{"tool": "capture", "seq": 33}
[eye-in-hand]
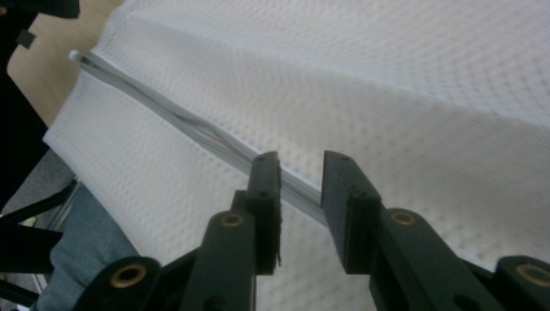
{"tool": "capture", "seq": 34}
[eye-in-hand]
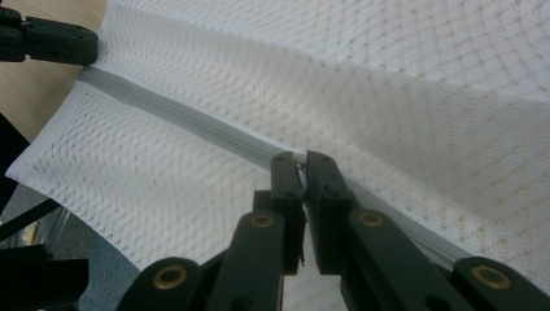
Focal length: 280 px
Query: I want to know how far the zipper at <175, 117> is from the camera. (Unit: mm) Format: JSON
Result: {"result_mm": 180}
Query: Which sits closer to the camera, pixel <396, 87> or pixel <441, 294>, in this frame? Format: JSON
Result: {"result": "pixel <441, 294>"}
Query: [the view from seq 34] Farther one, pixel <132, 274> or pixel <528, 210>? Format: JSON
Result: {"result": "pixel <132, 274>"}
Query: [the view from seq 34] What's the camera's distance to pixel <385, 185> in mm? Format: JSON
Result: {"result_mm": 109}
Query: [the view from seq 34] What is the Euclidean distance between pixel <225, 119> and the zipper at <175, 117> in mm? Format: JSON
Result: {"result_mm": 37}
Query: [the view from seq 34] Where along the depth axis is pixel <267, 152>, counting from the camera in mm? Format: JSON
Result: {"result_mm": 142}
